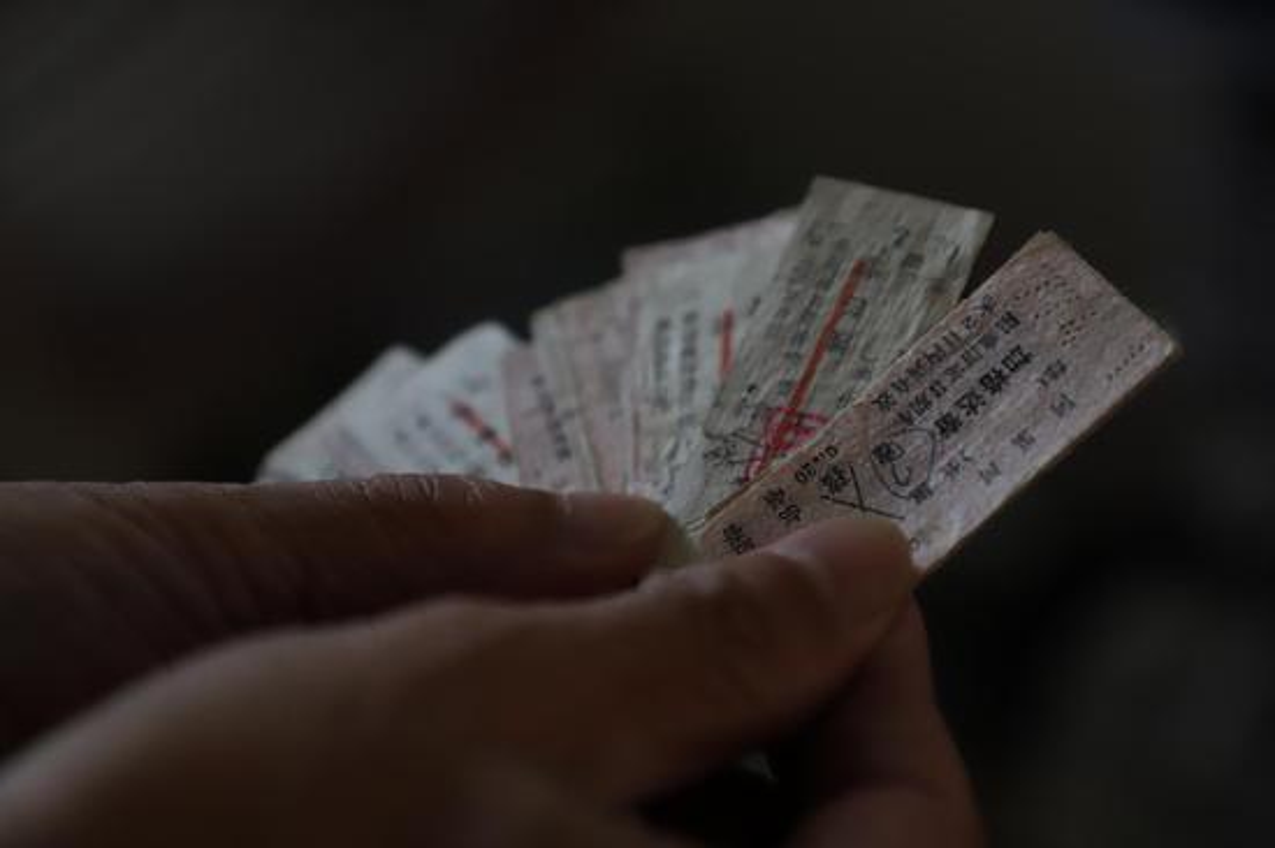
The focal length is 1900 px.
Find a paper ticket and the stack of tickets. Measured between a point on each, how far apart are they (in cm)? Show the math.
Paper ticket: at (965, 411), depth ≈ 24.0 cm
Stack of tickets: at (770, 381), depth ≈ 26.2 cm
Offset in the image plane ≈ 2.3 cm
Depth offset = 26.2 − 24.0 = 2.2 cm
Distance = √(offset in the image plane² + depth offset²) = √(2.3² + 2.2²) = 3.2 cm
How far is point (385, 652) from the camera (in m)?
0.204
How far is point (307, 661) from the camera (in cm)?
20.2
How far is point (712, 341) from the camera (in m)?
0.295
